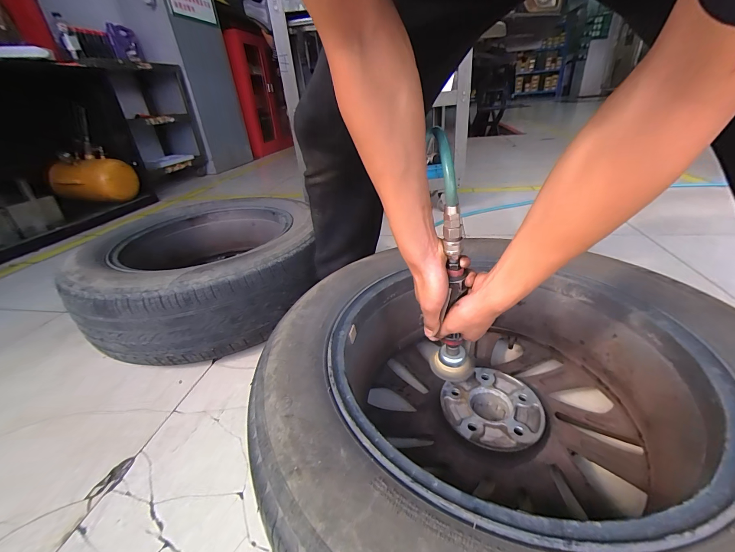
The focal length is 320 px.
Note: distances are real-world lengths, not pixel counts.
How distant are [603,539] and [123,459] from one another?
2.134 feet

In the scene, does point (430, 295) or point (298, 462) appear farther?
point (430, 295)

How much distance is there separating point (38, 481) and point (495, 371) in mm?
750

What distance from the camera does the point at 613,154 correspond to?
0.25m

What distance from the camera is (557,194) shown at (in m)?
0.29

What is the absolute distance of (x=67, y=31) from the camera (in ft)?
5.73

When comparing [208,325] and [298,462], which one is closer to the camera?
[298,462]

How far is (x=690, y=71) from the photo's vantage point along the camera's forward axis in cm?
19.8

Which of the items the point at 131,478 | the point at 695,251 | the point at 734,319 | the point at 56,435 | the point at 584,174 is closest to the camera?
the point at 584,174

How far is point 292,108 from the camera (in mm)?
1197

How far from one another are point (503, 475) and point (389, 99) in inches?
19.14

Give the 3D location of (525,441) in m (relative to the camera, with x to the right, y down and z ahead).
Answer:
(0.219, 0.230, 0.439)

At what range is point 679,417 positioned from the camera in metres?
0.38

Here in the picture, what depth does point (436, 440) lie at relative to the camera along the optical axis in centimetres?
47.9

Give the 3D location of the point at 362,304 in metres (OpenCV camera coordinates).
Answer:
(-0.008, 0.049, 0.535)

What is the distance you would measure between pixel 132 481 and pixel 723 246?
1.62 m

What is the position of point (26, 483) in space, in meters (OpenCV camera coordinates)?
(-0.522, 0.318, 0.485)

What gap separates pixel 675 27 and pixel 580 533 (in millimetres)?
356

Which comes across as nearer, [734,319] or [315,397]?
[315,397]

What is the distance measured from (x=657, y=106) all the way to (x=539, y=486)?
0.44 metres

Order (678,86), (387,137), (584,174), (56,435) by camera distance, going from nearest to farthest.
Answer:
(678,86), (584,174), (387,137), (56,435)

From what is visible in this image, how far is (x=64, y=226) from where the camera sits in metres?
1.27

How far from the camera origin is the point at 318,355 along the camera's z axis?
1.360 feet
